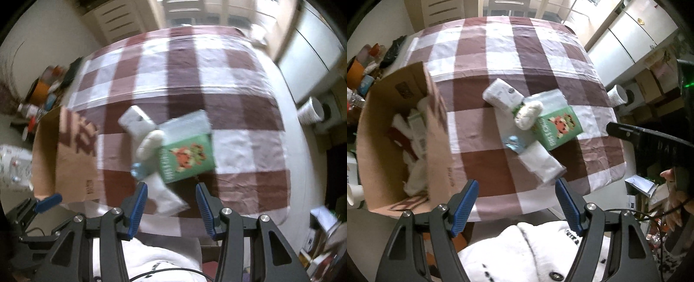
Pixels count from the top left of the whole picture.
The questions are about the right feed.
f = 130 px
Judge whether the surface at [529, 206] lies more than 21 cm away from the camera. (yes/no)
yes

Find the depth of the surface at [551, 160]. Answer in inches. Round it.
11

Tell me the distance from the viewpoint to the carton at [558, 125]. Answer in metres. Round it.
0.30

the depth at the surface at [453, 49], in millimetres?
336

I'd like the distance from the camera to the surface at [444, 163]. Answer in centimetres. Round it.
21

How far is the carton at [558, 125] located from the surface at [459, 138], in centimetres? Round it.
24

